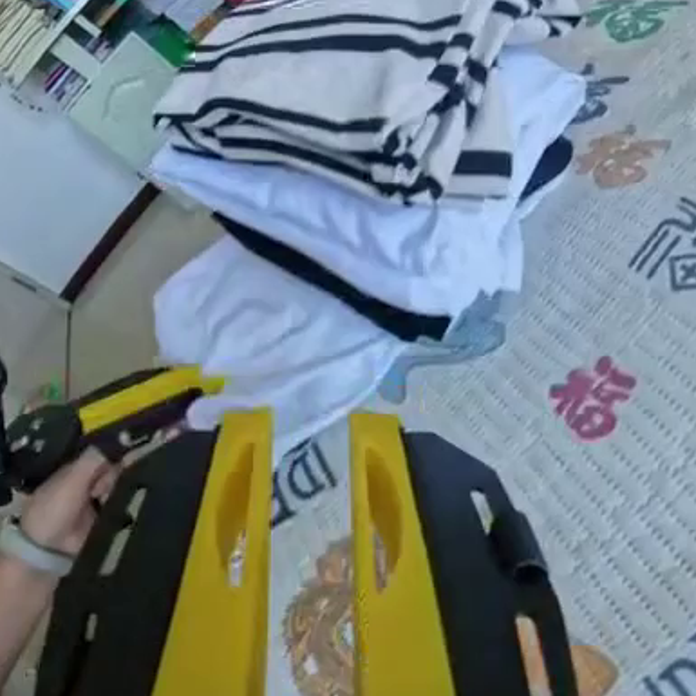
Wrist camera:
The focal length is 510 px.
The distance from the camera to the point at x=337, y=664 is 23.6 centimetres.
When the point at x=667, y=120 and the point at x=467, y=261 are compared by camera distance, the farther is the point at x=667, y=120.
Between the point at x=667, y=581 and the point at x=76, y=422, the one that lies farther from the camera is the point at x=76, y=422.
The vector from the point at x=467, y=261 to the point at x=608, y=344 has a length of 8.7 centimetres.
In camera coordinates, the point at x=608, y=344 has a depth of 25.1 centimetres.
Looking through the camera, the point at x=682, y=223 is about 25.5 centimetres away.
